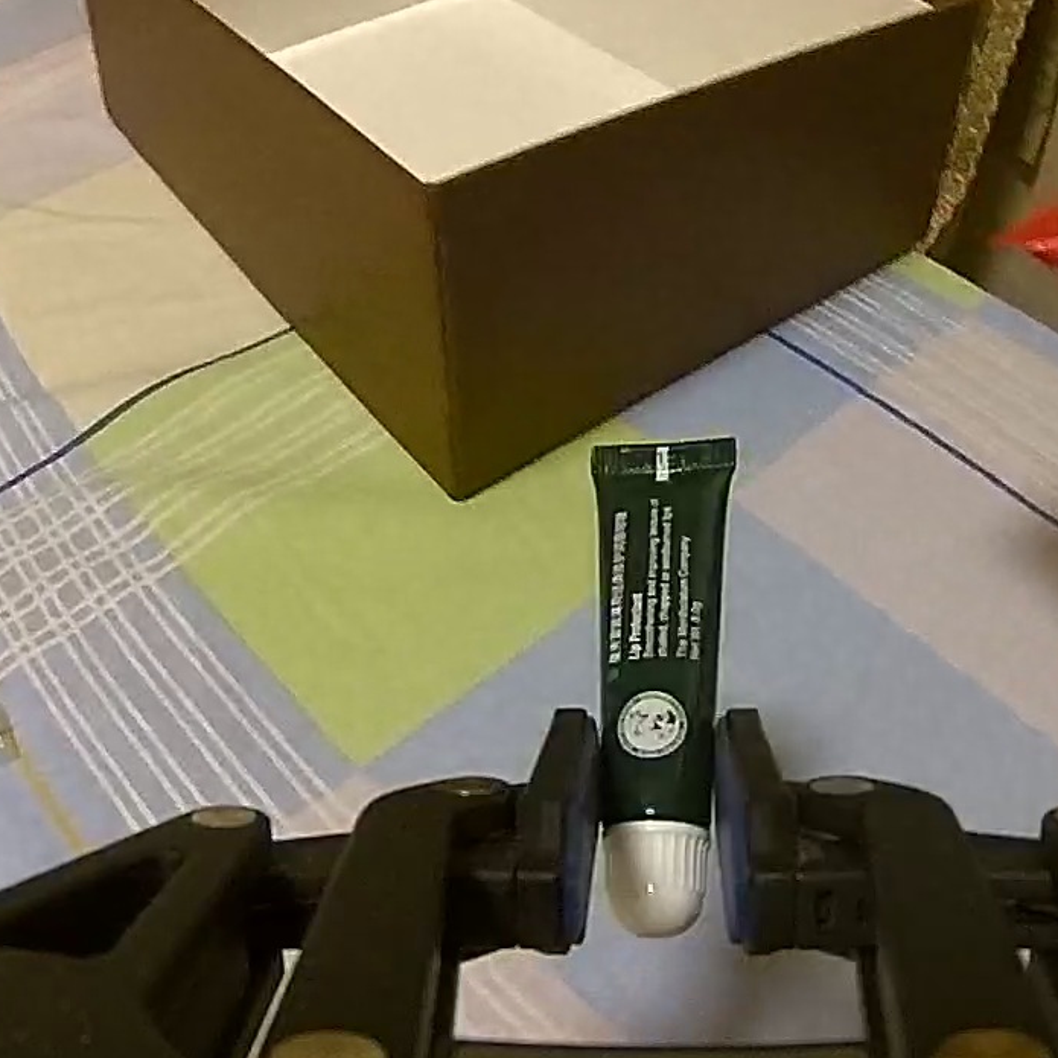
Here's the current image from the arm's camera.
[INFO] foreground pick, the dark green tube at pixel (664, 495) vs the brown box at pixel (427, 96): dark green tube
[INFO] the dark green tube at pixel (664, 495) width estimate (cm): 1.4
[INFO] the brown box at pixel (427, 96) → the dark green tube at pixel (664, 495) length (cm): 44.3
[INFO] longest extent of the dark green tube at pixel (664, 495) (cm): 6.2
